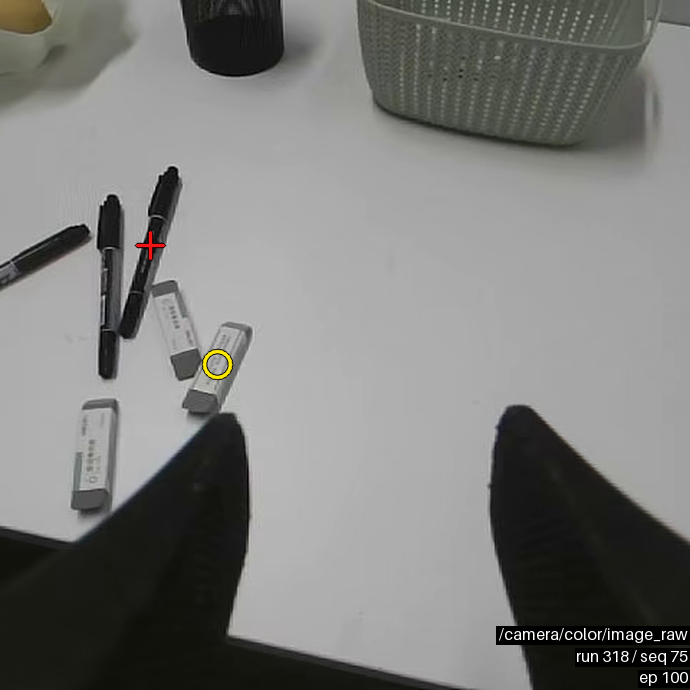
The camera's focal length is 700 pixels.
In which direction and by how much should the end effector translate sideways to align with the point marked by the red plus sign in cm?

12.7 cm to the left.

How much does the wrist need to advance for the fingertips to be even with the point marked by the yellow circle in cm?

22.7 cm.

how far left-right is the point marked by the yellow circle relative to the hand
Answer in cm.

7.7 cm to the left.

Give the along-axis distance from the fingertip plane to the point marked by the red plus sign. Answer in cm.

30.2 cm.

